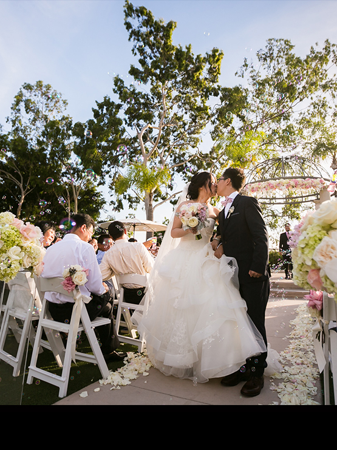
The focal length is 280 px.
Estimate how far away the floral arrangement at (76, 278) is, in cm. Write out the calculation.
Endpoints: (70, 265), (70, 292)
Physical size ≈ 26.7 cm
Size in the image = 292 − 265 = 27 px
Distance = focal length × physical size ÷ size in the image = 280 × 26.7 ÷ 27 = 276.9 cm
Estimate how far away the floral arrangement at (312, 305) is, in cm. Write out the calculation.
Endpoints: (313, 290), (313, 317)
Physical size ≈ 19.7 cm
Size in the image = 317 − 290 = 27 px
Distance = focal length × physical size ÷ size in the image = 280 × 19.7 ÷ 27 = 204.3 cm
